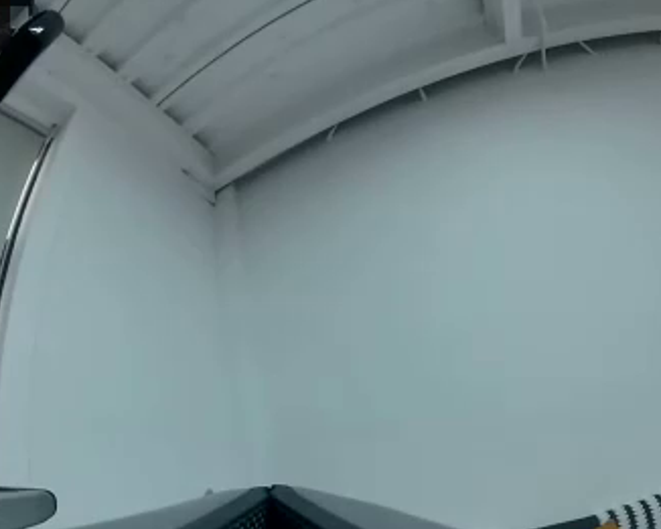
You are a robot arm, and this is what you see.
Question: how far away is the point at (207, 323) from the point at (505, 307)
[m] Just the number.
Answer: 1.315

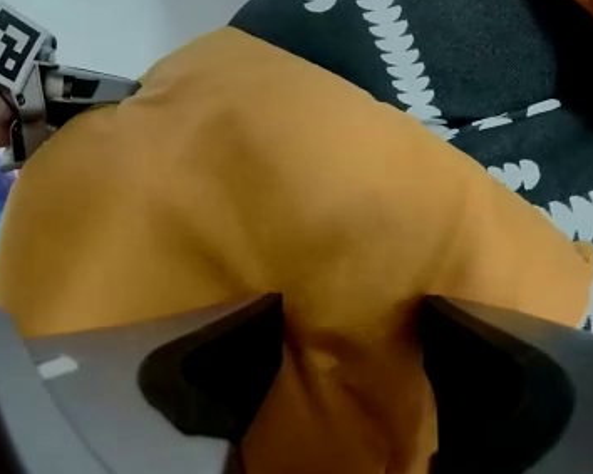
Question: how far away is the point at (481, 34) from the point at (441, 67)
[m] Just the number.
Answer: 0.063

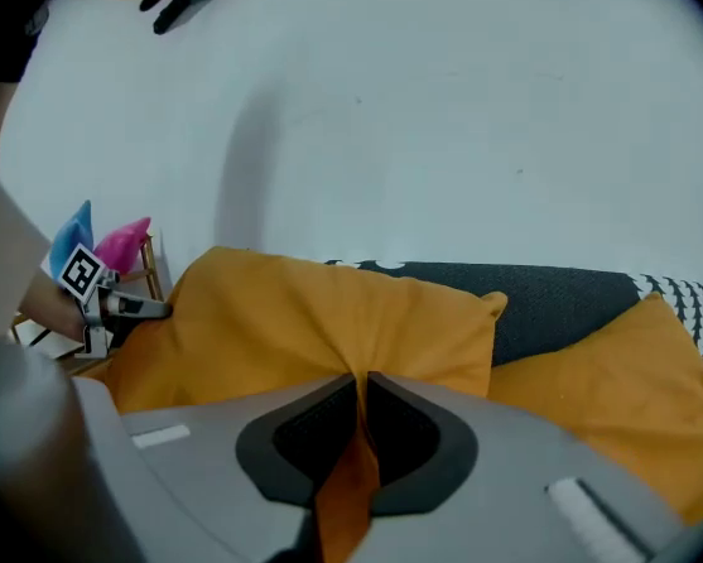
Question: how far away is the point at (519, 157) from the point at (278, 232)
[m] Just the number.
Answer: 0.448

